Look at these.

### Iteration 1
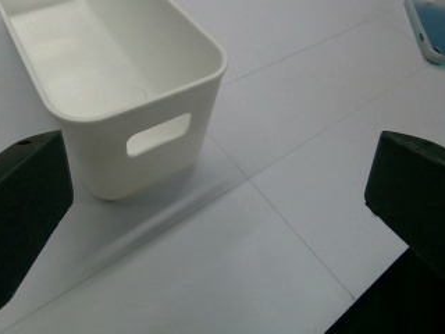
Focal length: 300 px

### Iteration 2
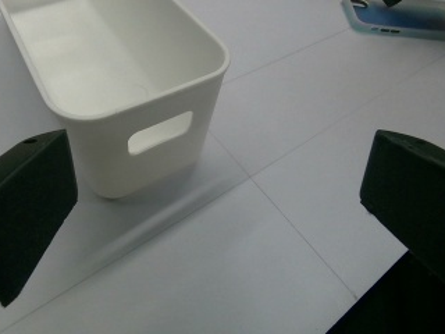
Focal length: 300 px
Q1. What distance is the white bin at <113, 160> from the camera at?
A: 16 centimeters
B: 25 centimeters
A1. A

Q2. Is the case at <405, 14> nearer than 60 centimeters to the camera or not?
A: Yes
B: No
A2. A

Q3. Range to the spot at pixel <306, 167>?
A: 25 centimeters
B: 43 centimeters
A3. A

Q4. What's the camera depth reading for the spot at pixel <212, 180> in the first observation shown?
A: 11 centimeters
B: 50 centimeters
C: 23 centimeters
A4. C

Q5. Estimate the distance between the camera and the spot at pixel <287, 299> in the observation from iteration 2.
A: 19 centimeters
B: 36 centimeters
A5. A

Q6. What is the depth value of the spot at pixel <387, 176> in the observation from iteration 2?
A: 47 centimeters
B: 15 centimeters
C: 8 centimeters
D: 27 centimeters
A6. C

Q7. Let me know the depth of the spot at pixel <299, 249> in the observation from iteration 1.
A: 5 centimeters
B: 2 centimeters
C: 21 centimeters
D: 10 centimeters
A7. C

